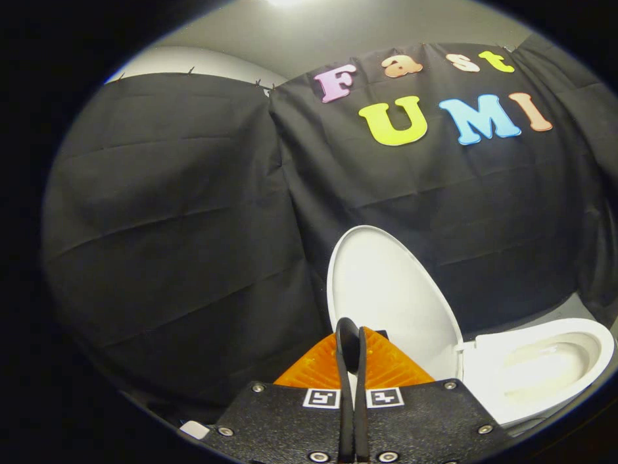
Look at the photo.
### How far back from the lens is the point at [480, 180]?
69.2 cm

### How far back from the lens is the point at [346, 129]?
91.1 cm

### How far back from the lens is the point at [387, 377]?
7.9 cm

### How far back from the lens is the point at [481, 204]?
70.6 cm

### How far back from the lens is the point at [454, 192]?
75.3 cm

